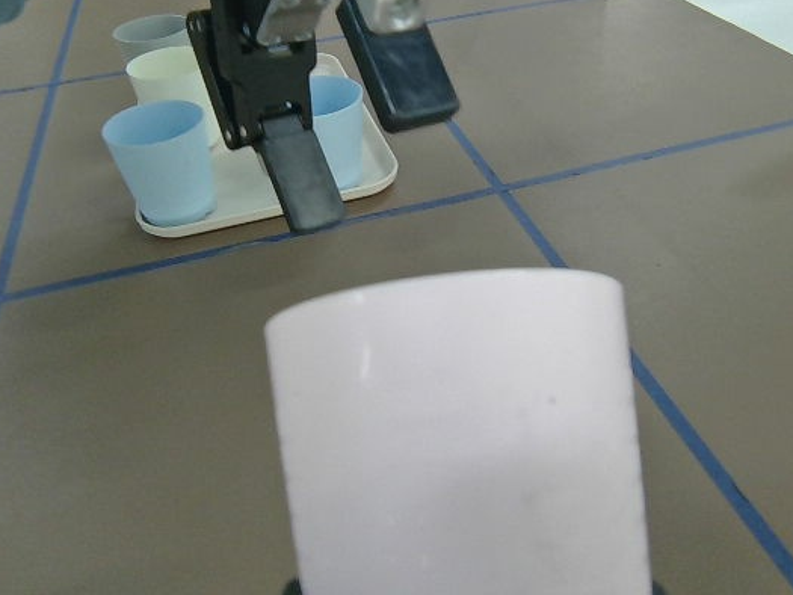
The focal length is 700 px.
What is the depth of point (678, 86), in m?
0.66
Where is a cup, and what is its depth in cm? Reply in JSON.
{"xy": [157, 138], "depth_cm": 53.1}
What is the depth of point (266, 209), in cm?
52.7
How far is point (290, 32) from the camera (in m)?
0.30
